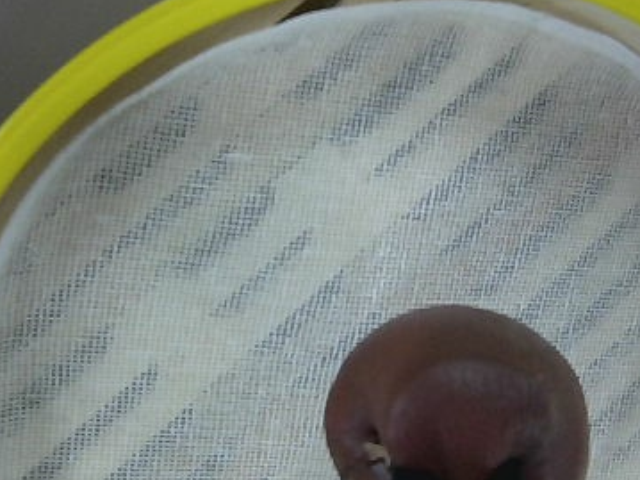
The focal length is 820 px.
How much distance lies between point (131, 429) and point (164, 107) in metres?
0.08

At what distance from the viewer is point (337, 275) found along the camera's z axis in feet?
0.72

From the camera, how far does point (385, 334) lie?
0.16 m

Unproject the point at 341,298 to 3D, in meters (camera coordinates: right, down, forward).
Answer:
(0.006, 0.016, 0.221)

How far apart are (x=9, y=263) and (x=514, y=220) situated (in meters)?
0.13

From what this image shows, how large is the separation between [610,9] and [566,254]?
0.08m

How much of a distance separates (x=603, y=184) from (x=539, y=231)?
22mm

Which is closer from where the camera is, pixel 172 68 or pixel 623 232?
pixel 172 68

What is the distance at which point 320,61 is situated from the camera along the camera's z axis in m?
0.19

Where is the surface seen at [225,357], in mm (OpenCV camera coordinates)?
(-24, 30, 213)

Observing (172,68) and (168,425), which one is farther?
(168,425)

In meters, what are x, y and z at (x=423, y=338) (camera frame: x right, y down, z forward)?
(0.019, 0.018, 0.149)

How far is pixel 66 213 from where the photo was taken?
0.19 m

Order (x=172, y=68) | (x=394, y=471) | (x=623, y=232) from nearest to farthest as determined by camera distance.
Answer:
(x=394, y=471)
(x=172, y=68)
(x=623, y=232)

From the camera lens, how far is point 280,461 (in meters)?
0.22

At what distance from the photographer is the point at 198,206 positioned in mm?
200

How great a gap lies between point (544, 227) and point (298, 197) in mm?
75

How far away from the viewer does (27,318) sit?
193 mm

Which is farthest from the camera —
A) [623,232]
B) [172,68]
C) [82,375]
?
[623,232]

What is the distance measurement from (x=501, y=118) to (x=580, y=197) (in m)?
0.04

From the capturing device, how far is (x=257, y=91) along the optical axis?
18.9 cm

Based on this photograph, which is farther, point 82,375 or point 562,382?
point 82,375

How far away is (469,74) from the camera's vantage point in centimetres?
20.3
